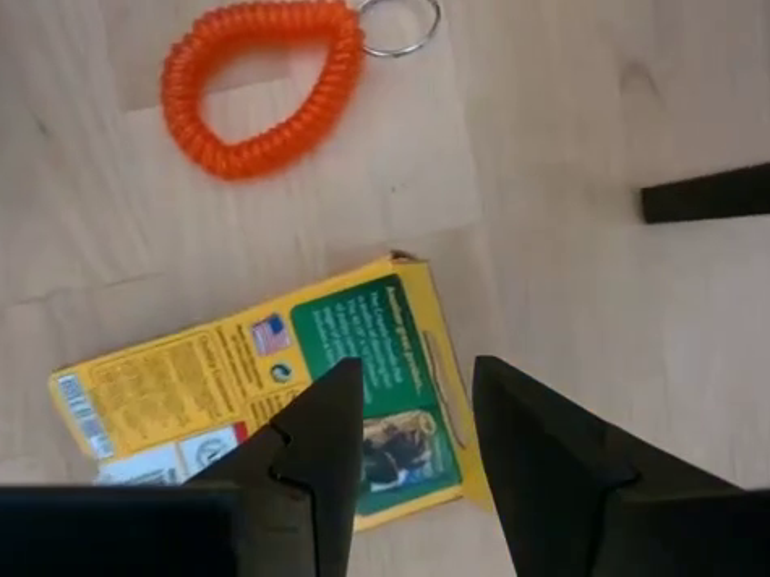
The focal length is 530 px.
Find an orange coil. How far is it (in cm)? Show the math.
Pixel: (242, 26)
Edges: (163, 94), (356, 85)
Span in pixels = sqrt((356 - 163)^2 + (94 - 85)^2) = 193 px
Actual span ≈ 5.3 cm
Distance from the camera = focal length * actual span / span in pixels = 530 * 5.3 / 193 = 14.6 cm
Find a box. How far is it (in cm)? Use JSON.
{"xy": [171, 399], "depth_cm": 14.7}
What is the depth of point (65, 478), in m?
0.154
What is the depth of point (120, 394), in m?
0.147
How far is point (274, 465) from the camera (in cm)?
6.1
